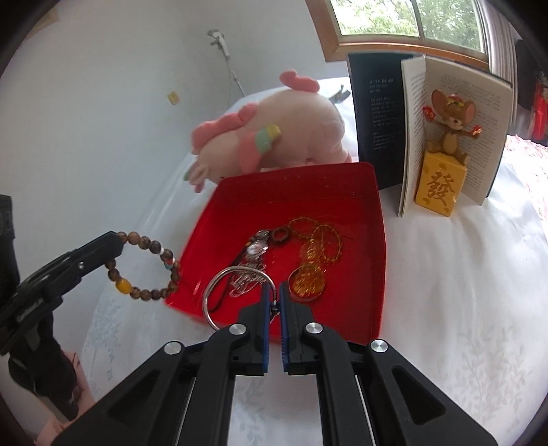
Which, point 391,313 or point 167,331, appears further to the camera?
point 167,331

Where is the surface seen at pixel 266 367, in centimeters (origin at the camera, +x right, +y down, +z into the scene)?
(-0.3, 4.9, 6.6)

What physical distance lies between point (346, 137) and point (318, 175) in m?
0.188

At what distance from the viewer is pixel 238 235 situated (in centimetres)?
35.2

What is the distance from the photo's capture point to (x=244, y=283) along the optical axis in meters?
0.288

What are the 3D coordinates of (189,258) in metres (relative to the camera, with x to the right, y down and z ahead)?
(-0.122, 0.035, 0.287)

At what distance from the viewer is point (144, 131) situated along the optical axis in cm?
99.6

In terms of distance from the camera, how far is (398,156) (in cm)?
26.0

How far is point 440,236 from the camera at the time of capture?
0.223 m

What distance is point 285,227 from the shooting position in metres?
0.325

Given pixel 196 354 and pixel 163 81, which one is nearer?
pixel 196 354

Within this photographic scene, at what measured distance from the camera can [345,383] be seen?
0.049 metres

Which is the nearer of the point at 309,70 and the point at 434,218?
the point at 434,218

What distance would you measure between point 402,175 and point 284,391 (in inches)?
13.85

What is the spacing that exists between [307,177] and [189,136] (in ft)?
4.527

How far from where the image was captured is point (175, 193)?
1.764 ft

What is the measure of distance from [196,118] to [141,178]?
26.16 inches

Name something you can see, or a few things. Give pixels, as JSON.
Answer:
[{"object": "silver bangle", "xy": [220, 284]}, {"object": "red tray", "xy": [373, 247]}, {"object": "bed", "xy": [462, 274]}, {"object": "bead bracelet", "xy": [147, 268]}]
